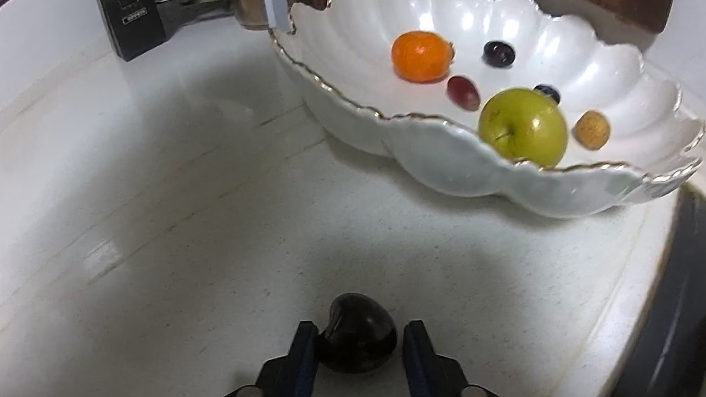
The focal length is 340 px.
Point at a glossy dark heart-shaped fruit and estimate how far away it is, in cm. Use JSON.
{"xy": [358, 344], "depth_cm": 11.0}
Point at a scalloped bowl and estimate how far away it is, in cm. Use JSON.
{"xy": [411, 118], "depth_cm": 10.0}
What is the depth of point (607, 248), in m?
0.150
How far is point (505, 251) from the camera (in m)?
0.153
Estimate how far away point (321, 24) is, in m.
0.216
